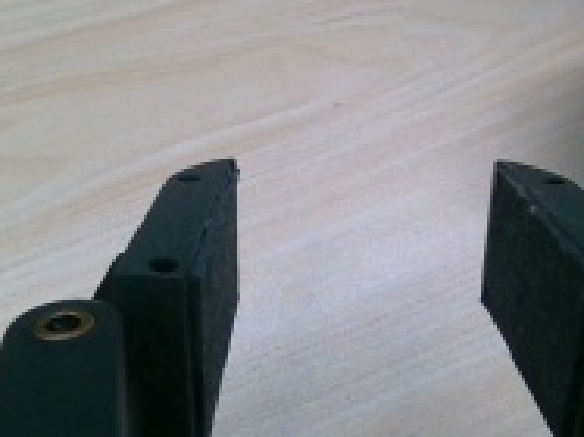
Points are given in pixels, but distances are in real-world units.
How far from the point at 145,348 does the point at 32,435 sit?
0.022m

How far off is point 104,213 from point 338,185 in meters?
0.061

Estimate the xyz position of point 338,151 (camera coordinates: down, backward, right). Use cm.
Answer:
(-1.9, -18.7, 1.3)

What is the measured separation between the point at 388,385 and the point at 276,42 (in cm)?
11.6

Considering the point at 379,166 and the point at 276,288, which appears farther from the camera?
the point at 379,166

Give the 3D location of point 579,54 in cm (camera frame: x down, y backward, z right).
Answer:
(-5.1, -20.7, 9.0)

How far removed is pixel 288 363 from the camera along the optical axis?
152 millimetres

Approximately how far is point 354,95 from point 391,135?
0.062 feet

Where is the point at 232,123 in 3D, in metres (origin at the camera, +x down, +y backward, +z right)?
(-0.027, -0.194, -0.017)

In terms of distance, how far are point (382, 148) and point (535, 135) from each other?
4.4cm

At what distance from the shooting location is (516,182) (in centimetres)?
9.5

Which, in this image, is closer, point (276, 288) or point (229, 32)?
point (276, 288)

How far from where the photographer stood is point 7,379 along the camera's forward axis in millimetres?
65

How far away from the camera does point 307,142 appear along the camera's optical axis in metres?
0.189

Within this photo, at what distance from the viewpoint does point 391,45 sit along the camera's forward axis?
212 millimetres

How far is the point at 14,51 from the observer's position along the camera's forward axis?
21.3 centimetres

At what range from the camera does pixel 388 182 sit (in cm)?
18.0

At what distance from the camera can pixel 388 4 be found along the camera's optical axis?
22.3 centimetres

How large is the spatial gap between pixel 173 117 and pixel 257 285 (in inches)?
2.42

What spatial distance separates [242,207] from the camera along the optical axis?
0.177 metres

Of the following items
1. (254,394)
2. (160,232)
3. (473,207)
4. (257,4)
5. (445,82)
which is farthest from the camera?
(257,4)

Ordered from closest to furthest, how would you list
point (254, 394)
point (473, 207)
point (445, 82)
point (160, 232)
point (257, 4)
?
point (160, 232) < point (254, 394) < point (473, 207) < point (445, 82) < point (257, 4)

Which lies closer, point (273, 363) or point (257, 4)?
point (273, 363)
